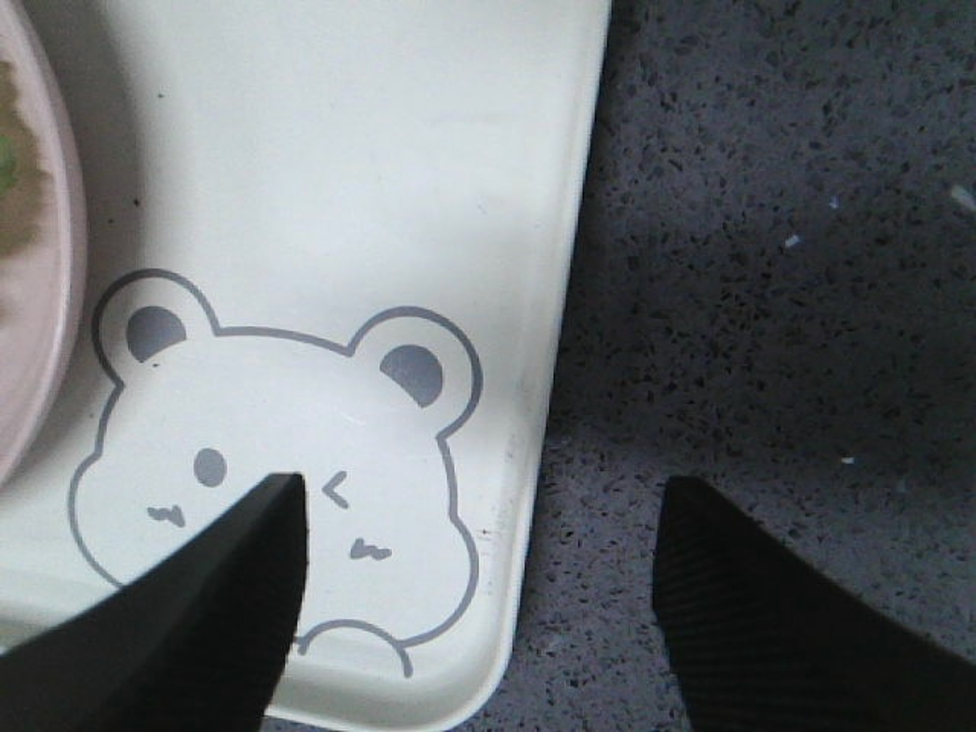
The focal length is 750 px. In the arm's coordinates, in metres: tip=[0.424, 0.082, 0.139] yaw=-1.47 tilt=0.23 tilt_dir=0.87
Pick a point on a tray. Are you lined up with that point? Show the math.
Tray: pixel (333, 186)
Where the gripper would land: (525, 410)
Error right in the picture ~ -0.050 m
Error up in the picture ~ 0.053 m
Picture right, in the arm's axes = (cos(yaw), sin(yaw)) = (cos(-1.47), sin(-1.47)) = (0.101, -0.995)
Picture up, in the arm's axes = (-sin(yaw), cos(yaw)) = (0.995, 0.101)
Move = error right * picture right + error up * picture up = -0.050 * (0.101, -0.995) + 0.053 * (0.995, 0.101) = (0.048, 0.055) m
New position = tip + move = (0.424, 0.082) + (0.048, 0.055) = (0.472, 0.137) m
Length of the move = sqrt(0.048**2 + 0.055**2) = 0.073 m
Lined up (within 0.02 m)? 0.073 >= 0.02, so no
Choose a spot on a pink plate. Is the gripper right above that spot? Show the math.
Pink plate: pixel (41, 247)
Where the gripper would land: (525, 410)
Error right in the picture ~ -0.129 m
Error up in the picture ~ 0.034 m
Picture right, in the arm's axes = (cos(yaw), sin(yaw)) = (cos(-1.47), sin(-1.47)) = (0.101, -0.995)
Picture up, in the arm's axes = (-sin(yaw), cos(yaw)) = (0.995, 0.101)
Move = error right * picture right + error up * picture up = -0.129 * (0.101, -0.995) + 0.034 * (0.995, 0.101) = (0.021, 0.132) m
New position = tip + move = (0.424, 0.082) + (0.021, 0.132) = (0.445, 0.214) m
Length of the move = sqrt(0.021**2 + 0.132**2) = 0.134 m
Lined up (within 0.02 m)? 0.134 >= 0.02, so no
